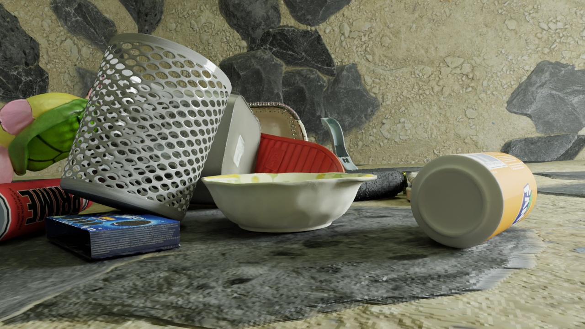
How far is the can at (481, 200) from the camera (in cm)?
39.9
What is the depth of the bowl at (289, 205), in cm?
49.6
